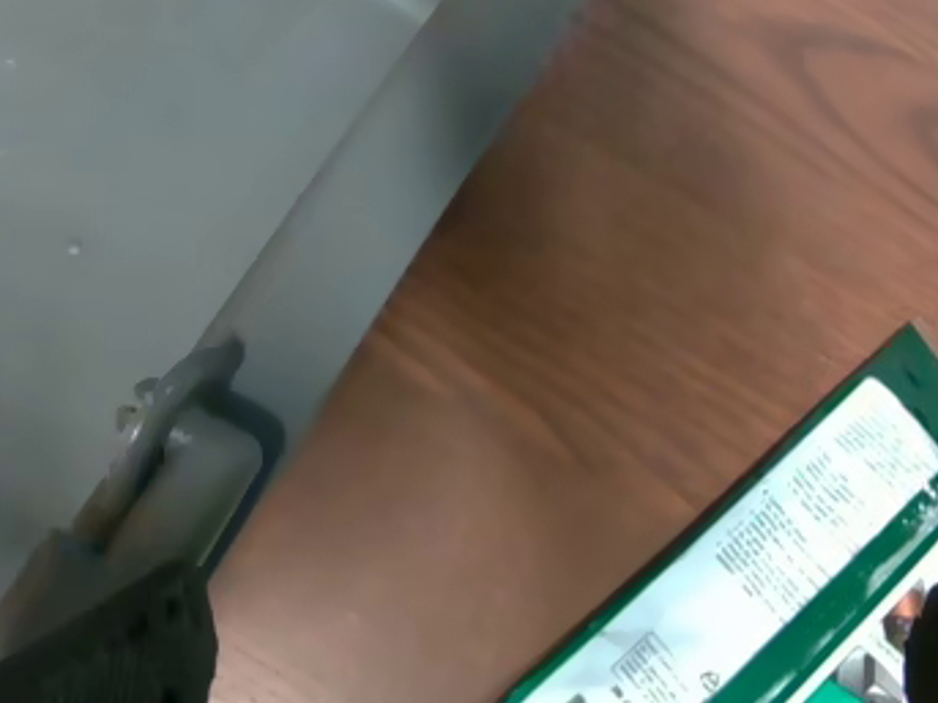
| the green packet offset left or right of the fingertips (cm; positive means right) | 6.9 |
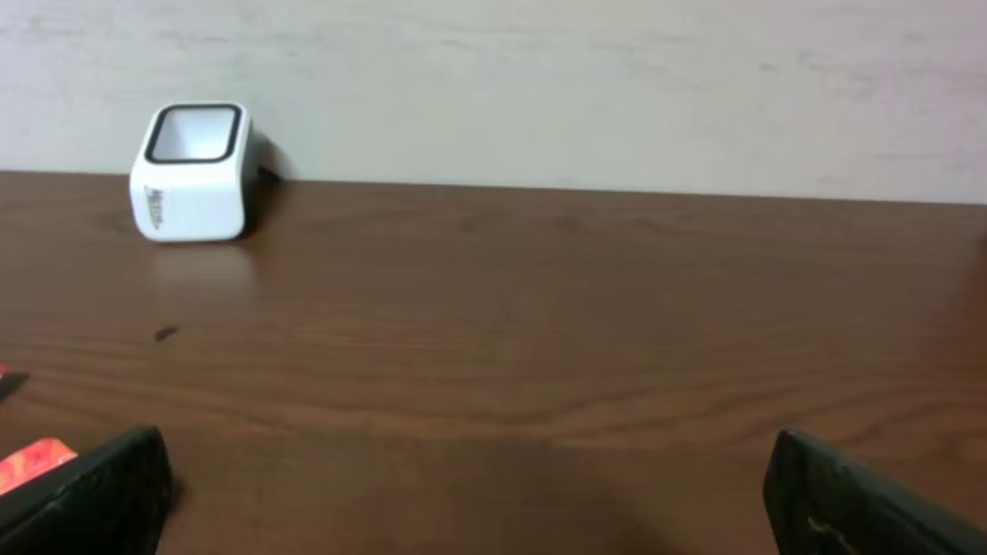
| the orange packet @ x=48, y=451 offset left or right of the fingertips (cm; use signs: + is right) | -18.9 |
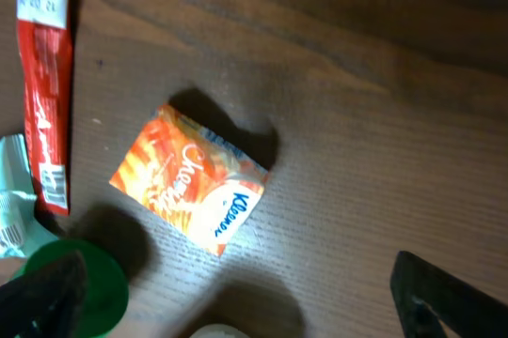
| the glossy red stick sachet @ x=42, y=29 offset left or right of the fingertips (cm; positive means right) | -10.6 |
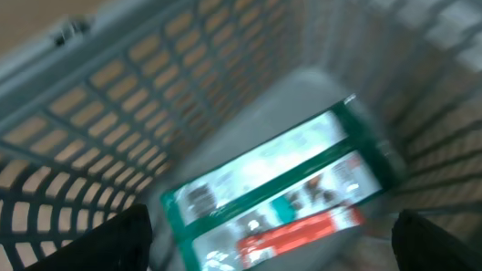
| the green-edged package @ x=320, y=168 offset left or right of the fingertips (cm; count right as positive) | 6.2 |
